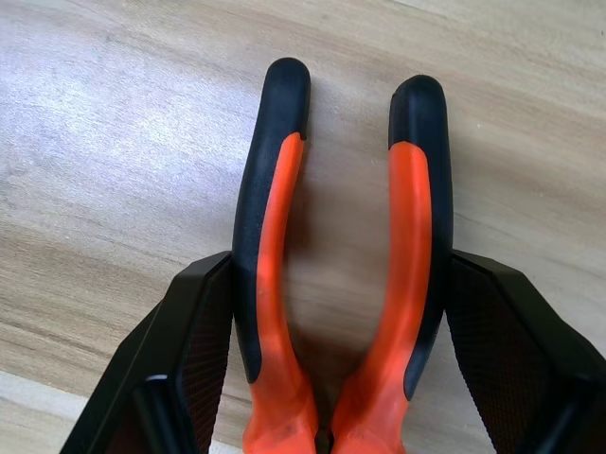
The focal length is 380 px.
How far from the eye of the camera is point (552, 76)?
0.354 feet

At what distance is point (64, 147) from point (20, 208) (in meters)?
0.023

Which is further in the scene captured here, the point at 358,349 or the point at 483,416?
the point at 358,349

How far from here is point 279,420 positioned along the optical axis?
91 millimetres

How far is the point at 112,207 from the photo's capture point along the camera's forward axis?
10.9cm

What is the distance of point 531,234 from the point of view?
0.110 meters

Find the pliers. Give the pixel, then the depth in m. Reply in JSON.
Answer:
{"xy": [406, 265], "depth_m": 0.087}

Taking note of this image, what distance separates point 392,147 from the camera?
0.310 ft

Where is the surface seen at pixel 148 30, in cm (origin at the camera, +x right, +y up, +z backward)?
(-4.3, 5.6, -10.6)

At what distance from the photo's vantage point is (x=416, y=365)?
0.088 m

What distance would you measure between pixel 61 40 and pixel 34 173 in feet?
0.129

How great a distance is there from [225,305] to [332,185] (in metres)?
0.045

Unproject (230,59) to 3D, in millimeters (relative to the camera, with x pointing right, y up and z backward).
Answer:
(-19, 48, -107)

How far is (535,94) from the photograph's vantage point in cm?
10.8

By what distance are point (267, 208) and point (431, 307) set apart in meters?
0.046

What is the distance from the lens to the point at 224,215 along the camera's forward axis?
0.108m

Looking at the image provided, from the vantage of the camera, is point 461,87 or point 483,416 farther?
point 461,87

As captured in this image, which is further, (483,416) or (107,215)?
(107,215)
